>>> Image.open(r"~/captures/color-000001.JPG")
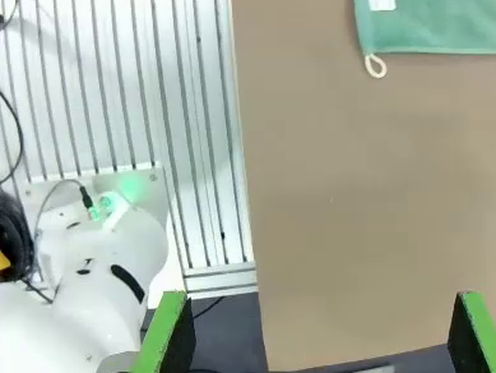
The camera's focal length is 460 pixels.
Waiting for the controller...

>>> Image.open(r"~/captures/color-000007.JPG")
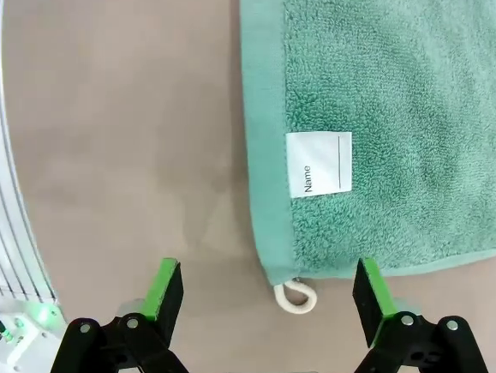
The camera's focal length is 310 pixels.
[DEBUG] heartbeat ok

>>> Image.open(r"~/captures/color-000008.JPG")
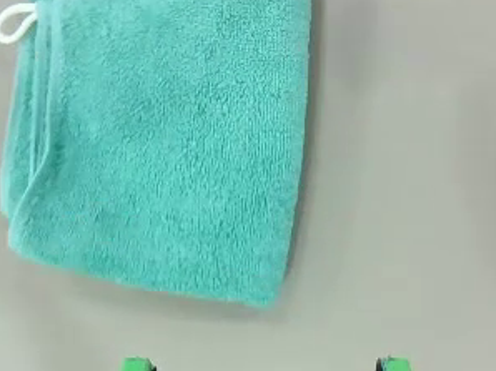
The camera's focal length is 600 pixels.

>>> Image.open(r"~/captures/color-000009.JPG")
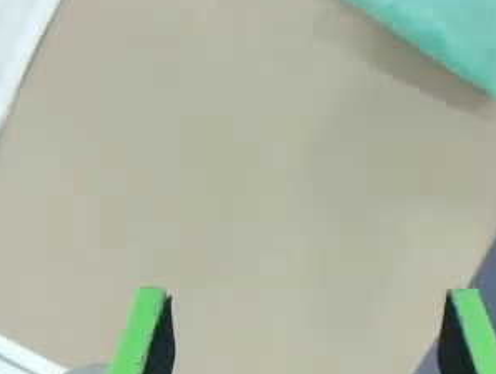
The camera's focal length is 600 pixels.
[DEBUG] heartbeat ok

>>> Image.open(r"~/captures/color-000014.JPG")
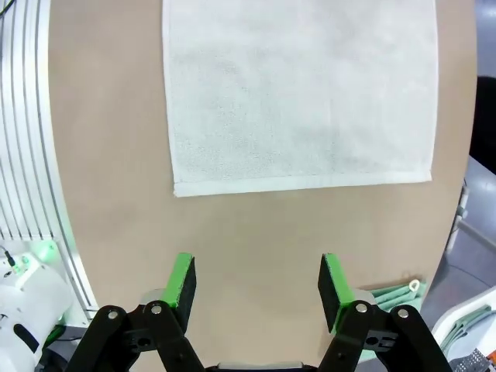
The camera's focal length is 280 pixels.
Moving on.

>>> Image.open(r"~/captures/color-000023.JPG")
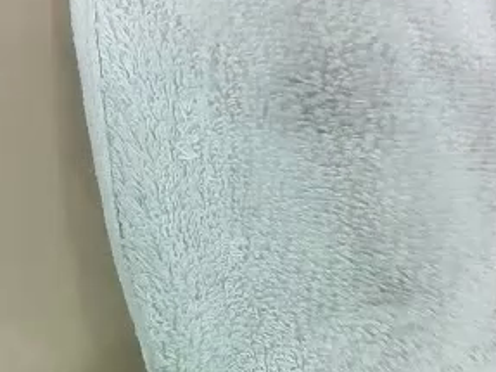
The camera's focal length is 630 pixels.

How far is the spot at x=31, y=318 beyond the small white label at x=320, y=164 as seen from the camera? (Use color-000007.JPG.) 7.9 inches.
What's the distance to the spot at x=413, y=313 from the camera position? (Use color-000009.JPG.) 20.9 inches.
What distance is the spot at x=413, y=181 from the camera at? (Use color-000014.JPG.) 14.1 inches.
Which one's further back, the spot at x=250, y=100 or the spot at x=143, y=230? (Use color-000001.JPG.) The spot at x=143, y=230.
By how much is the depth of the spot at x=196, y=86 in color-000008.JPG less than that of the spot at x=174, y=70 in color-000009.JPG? 6.6 inches.
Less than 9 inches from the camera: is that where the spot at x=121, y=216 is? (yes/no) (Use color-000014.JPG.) No.
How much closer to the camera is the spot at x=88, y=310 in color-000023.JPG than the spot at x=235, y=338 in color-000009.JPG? 14.5 inches.
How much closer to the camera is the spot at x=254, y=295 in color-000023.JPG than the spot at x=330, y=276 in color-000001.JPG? 18.5 inches.
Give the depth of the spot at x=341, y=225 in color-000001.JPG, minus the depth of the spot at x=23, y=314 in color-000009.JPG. 3.2 inches.
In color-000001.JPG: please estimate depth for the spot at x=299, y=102 21.0 inches.
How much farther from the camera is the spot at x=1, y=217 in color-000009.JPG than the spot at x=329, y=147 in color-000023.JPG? 13.9 inches.
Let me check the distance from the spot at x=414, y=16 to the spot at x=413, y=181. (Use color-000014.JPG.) 9.2 inches.
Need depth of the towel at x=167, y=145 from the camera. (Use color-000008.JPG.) 12.8 inches.
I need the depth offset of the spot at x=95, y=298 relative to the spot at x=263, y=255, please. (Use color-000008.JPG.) 2.3 inches.
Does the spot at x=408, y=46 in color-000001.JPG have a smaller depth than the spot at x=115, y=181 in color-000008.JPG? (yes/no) No.
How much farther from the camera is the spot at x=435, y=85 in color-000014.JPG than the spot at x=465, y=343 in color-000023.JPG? 5.6 inches.
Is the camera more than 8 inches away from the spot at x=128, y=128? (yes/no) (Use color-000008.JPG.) Yes.
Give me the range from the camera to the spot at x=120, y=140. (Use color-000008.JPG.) 13.2 inches.
